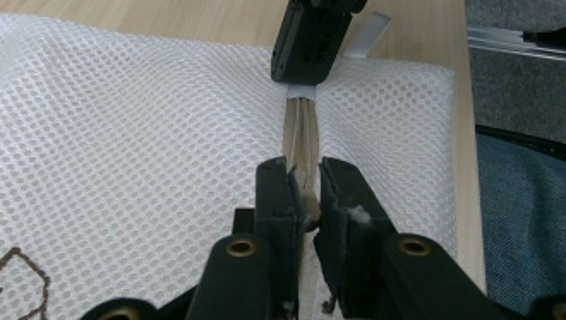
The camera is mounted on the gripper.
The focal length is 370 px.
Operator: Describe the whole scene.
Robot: Black gripper jaws reach in from the bottom around a thin brown strip, whose far end has a white band and meets another black device. Beneath is white mesh fabric on a light wood-coloured surface, with a dark brown curved line at the lower left. Grey flooring, a metallic rail and blue fabric are visible on the right.
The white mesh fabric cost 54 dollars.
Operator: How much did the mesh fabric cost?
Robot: The mesh fabric cost 54 dollars.
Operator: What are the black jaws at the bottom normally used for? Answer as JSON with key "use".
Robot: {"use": "gripping and holding objects"}
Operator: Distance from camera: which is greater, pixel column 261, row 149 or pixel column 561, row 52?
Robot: pixel column 561, row 52
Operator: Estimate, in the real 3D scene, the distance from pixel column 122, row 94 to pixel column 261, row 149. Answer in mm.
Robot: 73
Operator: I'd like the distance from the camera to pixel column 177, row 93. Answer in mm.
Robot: 176
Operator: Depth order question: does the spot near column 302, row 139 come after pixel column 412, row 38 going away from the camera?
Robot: No
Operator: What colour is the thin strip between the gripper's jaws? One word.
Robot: Brown
